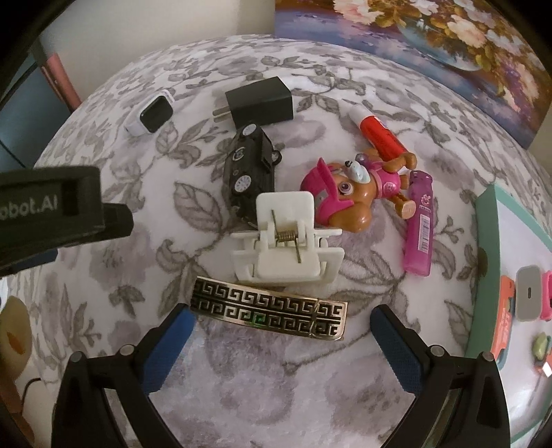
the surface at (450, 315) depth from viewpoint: 10.3 cm
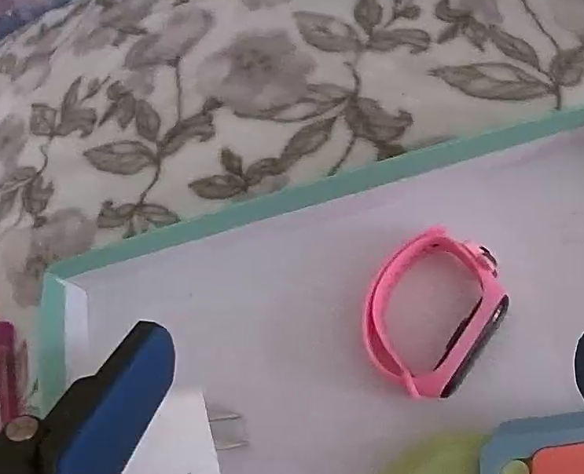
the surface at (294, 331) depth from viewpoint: 20.1 cm
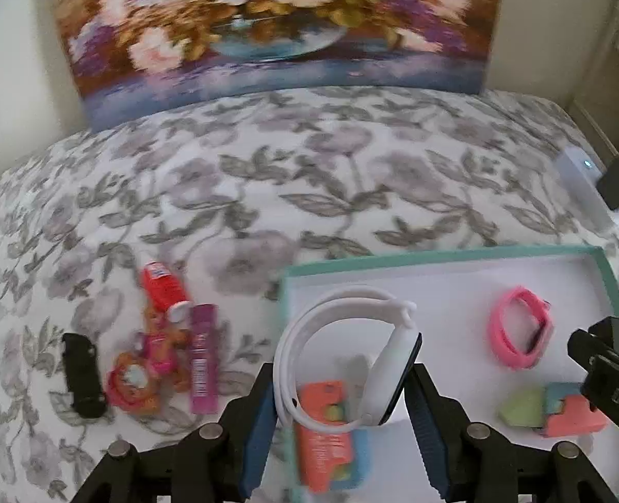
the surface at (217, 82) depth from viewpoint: 37.5 cm
